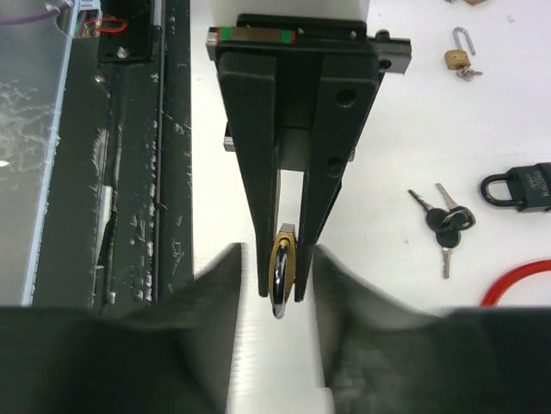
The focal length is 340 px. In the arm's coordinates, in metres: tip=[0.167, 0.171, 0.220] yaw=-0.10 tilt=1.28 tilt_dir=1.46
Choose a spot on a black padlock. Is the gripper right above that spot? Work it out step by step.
Black padlock: pixel (529, 183)
Where the gripper would land: (276, 255)
Error right in the picture ≈ 0.293 m
Error up in the picture ≈ 0.139 m
Picture right, in the arm's axes = (cos(yaw), sin(yaw)) = (cos(-0.10), sin(-0.10)) = (0.995, -0.100)
Picture up, in the arm's axes = (-sin(yaw), cos(yaw)) = (0.100, 0.995)
Move = error right × picture right + error up × picture up = 0.293 × (0.995, -0.100) + 0.139 × (0.100, 0.995) = (0.305, 0.109) m
New position = tip + move = (0.167, 0.171) + (0.305, 0.109) = (0.472, 0.280) m
Distance to move = √(0.305² + 0.109²) = 0.324 m
Lined up (within 0.02 m)? 0.324 ≥ 0.02, so no
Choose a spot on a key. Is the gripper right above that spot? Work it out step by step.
Key: pixel (461, 219)
Where the gripper would land: (276, 255)
Error right in the picture ≈ 0.213 m
Error up in the picture ≈ 0.099 m
Picture right, in the arm's axes = (cos(yaw), sin(yaw)) = (cos(-0.10), sin(-0.10)) = (0.995, -0.100)
Picture up, in the arm's axes = (-sin(yaw), cos(yaw)) = (0.100, 0.995)
Move = error right × picture right + error up × picture up = 0.213 × (0.995, -0.100) + 0.099 × (0.100, 0.995) = (0.222, 0.077) m
New position = tip + move = (0.167, 0.171) + (0.222, 0.077) = (0.389, 0.248) m
Distance to move = √(0.222² + 0.077²) = 0.235 m
Lined up (within 0.02 m)? 0.235 ≥ 0.02, so no
